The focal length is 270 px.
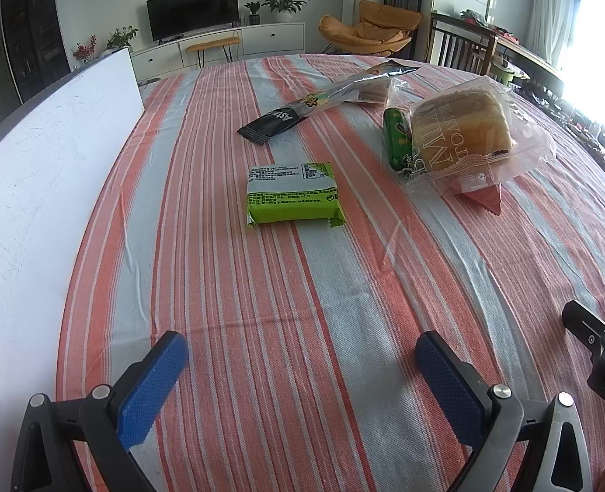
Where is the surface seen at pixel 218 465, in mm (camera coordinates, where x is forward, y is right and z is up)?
(76, -33, -86)

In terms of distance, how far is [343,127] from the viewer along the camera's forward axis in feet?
0.742

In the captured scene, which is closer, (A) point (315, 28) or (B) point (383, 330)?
(B) point (383, 330)

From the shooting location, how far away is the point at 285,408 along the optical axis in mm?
93

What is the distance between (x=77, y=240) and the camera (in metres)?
0.139

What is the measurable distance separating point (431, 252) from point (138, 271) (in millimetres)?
166

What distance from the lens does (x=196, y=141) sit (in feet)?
0.705

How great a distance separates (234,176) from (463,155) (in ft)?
0.501

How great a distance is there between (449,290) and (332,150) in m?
0.134

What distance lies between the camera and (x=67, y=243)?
0.128 meters

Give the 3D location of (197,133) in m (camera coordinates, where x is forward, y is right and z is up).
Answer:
(0.225, -0.098, 0.107)

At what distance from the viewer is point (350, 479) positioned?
7.3cm

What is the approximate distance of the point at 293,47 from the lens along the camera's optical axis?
2.085 metres

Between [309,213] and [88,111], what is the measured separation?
224 mm

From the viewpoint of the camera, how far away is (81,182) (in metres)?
0.151

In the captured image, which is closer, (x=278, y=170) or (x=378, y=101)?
(x=278, y=170)

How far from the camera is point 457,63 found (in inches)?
58.23

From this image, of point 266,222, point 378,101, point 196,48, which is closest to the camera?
point 266,222

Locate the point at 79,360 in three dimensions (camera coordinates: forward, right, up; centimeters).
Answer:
(9.6, -11.9, -5.9)

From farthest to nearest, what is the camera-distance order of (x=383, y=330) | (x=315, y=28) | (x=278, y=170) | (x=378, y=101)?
(x=315, y=28) > (x=378, y=101) > (x=278, y=170) > (x=383, y=330)

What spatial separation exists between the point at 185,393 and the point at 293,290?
70 mm

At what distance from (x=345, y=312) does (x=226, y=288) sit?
58 millimetres

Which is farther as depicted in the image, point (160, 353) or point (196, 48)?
point (196, 48)
